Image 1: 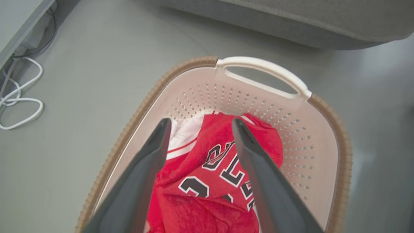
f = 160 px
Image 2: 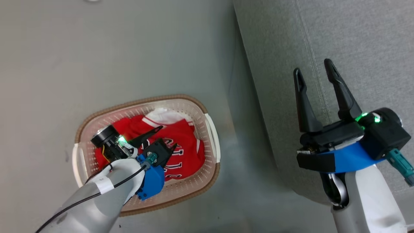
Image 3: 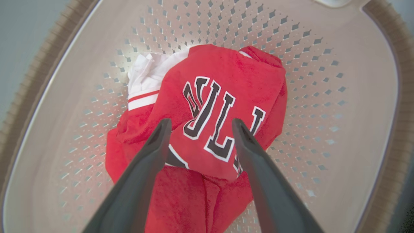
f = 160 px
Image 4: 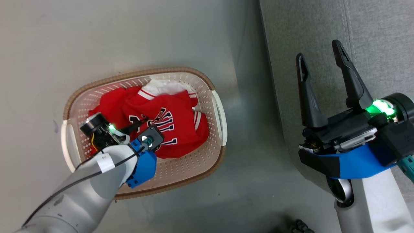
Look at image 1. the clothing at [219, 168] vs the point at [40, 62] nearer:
clothing at [219, 168]
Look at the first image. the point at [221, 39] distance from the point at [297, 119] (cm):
29.1
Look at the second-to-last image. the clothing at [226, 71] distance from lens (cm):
15.8
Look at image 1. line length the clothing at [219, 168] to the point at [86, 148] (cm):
33.0
